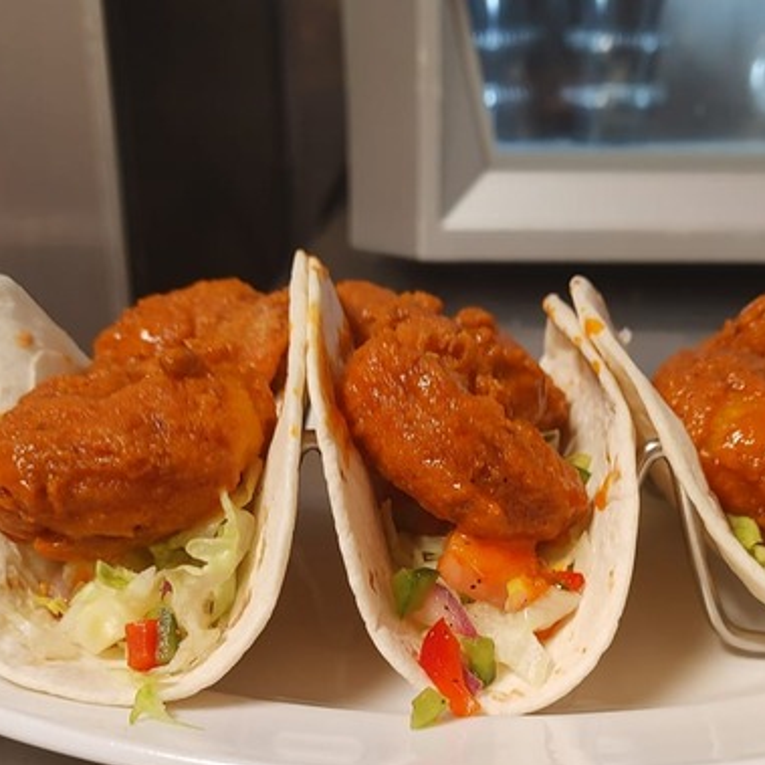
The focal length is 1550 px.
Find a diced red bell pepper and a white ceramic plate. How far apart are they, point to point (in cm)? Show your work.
Diced red bell pepper: at (447, 669), depth ~ 32.8 cm
White ceramic plate: at (505, 761), depth ~ 30.1 cm
Difference in the image plane ~ 1.8 cm
Depth difference = 32.8 - 30.1 = 2.7 cm
Distance = sqrt(difference in the image plane**2 + depth difference**2) = sqrt(1.8**2 + 2.7**2) = 3.2 cm
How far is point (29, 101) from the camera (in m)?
0.51
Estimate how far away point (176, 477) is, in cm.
34.9
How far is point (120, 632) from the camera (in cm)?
34.4
